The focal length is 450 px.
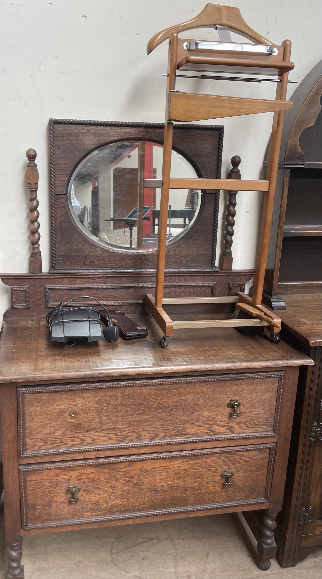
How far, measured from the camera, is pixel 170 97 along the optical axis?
158 cm

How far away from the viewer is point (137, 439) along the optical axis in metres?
1.66

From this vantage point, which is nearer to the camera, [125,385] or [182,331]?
[125,385]

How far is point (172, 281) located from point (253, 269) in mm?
431

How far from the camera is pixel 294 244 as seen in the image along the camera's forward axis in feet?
7.41

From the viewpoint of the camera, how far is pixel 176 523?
2.17 meters

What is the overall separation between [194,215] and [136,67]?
681mm

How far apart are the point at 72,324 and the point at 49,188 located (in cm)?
64

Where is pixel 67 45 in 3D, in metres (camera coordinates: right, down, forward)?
(-0.38, -1.00, 1.83)

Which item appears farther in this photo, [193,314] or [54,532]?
[193,314]

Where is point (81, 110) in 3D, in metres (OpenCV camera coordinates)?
(-0.34, -0.76, 1.90)

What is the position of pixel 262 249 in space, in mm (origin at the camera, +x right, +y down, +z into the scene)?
(423, -165, 1857)

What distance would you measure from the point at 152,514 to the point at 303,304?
1141mm

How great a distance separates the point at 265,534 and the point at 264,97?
75.8 inches

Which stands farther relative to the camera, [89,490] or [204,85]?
[204,85]

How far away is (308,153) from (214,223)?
22.0 inches

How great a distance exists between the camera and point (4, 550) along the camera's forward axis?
191cm

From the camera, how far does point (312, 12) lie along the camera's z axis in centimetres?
203

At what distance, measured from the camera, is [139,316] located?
2080 mm

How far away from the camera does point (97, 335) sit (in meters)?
1.67

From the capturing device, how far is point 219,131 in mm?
2035
